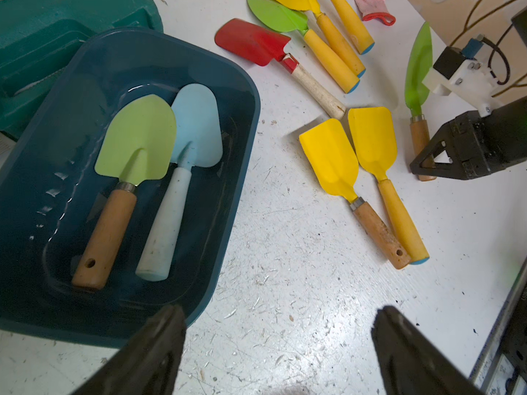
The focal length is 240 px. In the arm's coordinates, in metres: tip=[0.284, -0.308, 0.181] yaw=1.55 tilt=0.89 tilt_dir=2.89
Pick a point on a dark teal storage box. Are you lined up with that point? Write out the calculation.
Dark teal storage box: at (234, 122)
Going straight down, the gripper lands at: (234, 298)
Gap right in the image ≈ -0.015 m
Gap up in the image ≈ 0.180 m
Image right, in the arm's axes = (cos(yaw), sin(yaw)) = (cos(1.55), sin(1.55)) = (0.021, 1.000)
Image up, in the arm's axes = (-sin(yaw), cos(yaw)) = (-1.000, 0.021)
Move = gap right × image right + gap up × image up = -0.015 × (0.021, 1.000) + 0.180 × (-1.000, 0.021) = (-0.180, -0.011) m
Target = tip + move = (0.284, -0.308) + (-0.180, -0.011) = (0.104, -0.319) m
Length of the move = √((-0.180)² + (-0.011)²) = 0.180 m
Lined up (within 0.02 m)? 0.180 ≥ 0.02, so no
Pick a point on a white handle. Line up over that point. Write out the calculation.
White handle: at (169, 228)
Going straight down, the gripper lands at: (234, 298)
Gap right in the image ≈ -0.066 m
Gap up in the image ≈ 0.057 m
Image right, in the arm's axes = (cos(yaw), sin(yaw)) = (cos(1.55), sin(1.55)) = (0.021, 1.000)
Image up, in the arm's axes = (-sin(yaw), cos(yaw)) = (-1.000, 0.021)
Move = gap right × image right + gap up × image up = -0.066 × (0.021, 1.000) + 0.057 × (-1.000, 0.021) = (-0.058, -0.065) m
Target = tip + move = (0.284, -0.308) + (-0.058, -0.065) = (0.226, -0.373) m
Length of the move = √((-0.058)² + (-0.065)²) = 0.087 m
Lined up before the move (within 0.02 m)? 0.087 ≥ 0.02, so no
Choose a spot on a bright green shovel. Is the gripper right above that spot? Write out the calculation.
Bright green shovel: at (418, 65)
Going straight down, the gripper lands at: (234, 298)
Gap right in the image ≈ 0.218 m
Gap up in the image ≈ 0.269 m
Image right, in the arm's axes = (cos(yaw), sin(yaw)) = (cos(1.55), sin(1.55)) = (0.021, 1.000)
Image up, in the arm's axes = (-sin(yaw), cos(yaw)) = (-1.000, 0.021)
Move = gap right × image right + gap up × image up = 0.218 × (0.021, 1.000) + 0.269 × (-1.000, 0.021) = (-0.264, 0.224) m
Target = tip + move = (0.284, -0.308) + (-0.264, 0.224) = (0.020, -0.084) m
Length of the move = √((-0.264)² + 0.224²) = 0.346 m
Lined up (within 0.02 m)? 0.346 ≥ 0.02, so no
